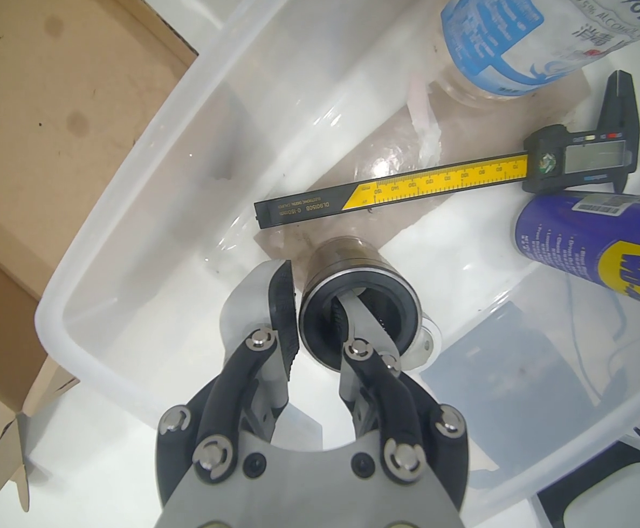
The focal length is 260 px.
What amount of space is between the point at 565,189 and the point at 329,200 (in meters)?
0.137

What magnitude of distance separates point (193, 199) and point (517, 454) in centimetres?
21.2

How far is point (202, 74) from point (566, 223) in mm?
169

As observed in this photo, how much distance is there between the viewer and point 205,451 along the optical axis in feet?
0.184

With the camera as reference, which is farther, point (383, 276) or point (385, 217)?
point (385, 217)

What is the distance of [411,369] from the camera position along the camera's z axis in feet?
0.581

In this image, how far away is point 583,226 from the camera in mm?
120

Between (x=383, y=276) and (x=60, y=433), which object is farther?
(x=60, y=433)

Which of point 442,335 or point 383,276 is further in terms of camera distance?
point 442,335

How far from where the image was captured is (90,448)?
0.219 metres

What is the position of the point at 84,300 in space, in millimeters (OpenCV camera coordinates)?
(-82, 12, 83)

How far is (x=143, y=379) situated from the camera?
19.8 centimetres

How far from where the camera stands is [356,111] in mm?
150

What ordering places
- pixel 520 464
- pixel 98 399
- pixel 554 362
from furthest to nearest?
pixel 98 399 > pixel 554 362 > pixel 520 464

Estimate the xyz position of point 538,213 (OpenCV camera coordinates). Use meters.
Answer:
(0.125, -0.029, 0.149)

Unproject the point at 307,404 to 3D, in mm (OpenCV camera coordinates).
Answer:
(-10, 116, 205)

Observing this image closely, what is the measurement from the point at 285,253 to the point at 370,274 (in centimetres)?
7.1

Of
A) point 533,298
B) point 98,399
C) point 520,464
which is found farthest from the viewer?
point 98,399

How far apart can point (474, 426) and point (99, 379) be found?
183mm

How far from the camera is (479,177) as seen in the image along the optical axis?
152 millimetres

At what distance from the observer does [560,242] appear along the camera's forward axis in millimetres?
132

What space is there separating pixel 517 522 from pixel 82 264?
23.54 inches

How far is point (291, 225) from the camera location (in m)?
0.166
